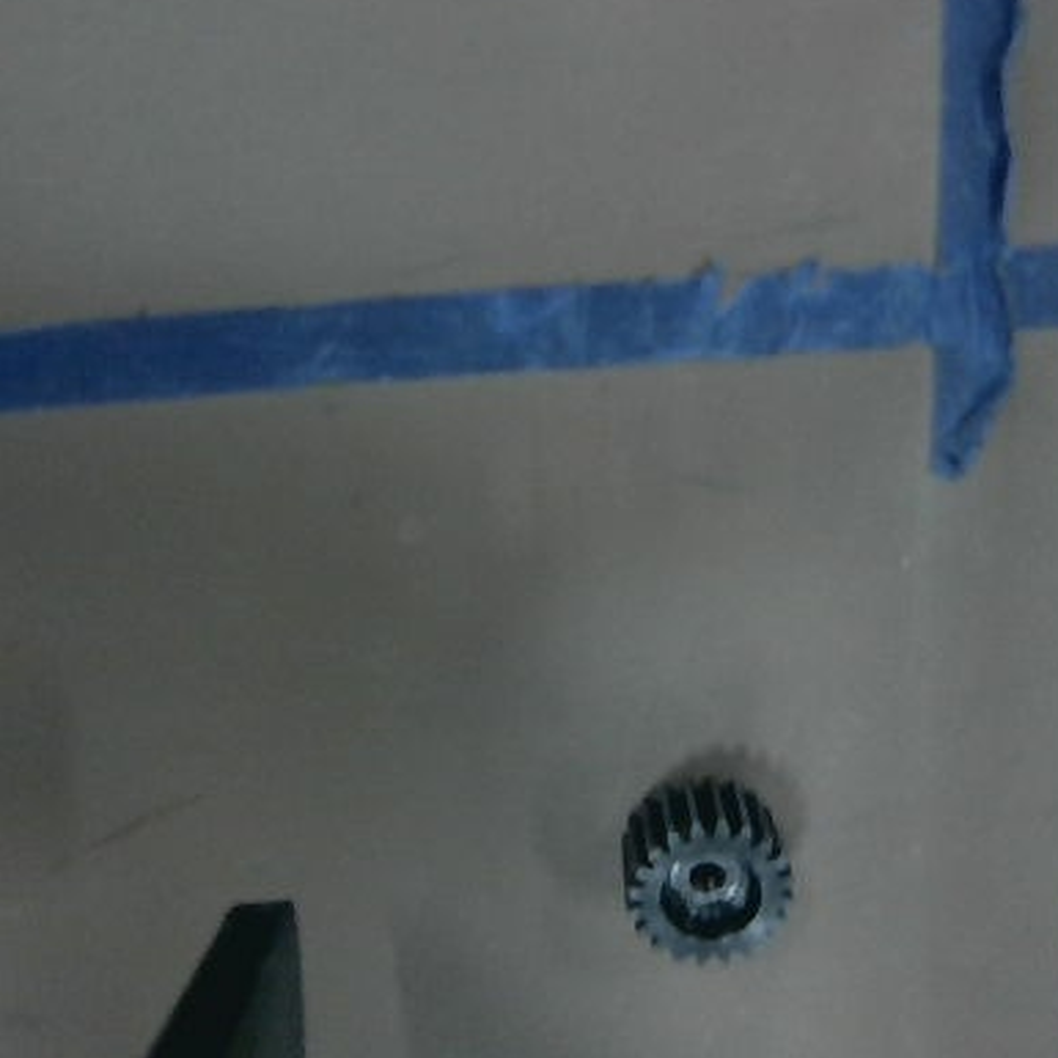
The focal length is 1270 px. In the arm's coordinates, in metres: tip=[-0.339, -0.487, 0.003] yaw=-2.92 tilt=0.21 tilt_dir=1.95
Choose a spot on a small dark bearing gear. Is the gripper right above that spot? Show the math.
Small dark bearing gear: at (710, 880)
Spot straight below the gripper: (669, 895)
Error right in the picture ≈ 0.006 m
Error up in the picture ≈ 0.000 m
Picture right, in the arm's axes = (cos(yaw), sin(yaw)) = (cos(-2.92), sin(-2.92)) = (-0.976, -0.220)
Picture up, in the arm's axes = (-sin(yaw), cos(yaw)) = (0.220, -0.976)
Move = error right × picture right + error up × picture up = 0.006 × (-0.976, -0.220) + 0.000 × (0.220, -0.976) = (-0.006, -0.001) m
Goal = tip + move = (-0.339, -0.487) + (-0.006, -0.001) = (-0.345, -0.488) m
Length of the move = √((-0.006)² + (-0.001)²) = 0.006 m
Lined up (within 0.02 m)? 0.006 < 0.02, so yes
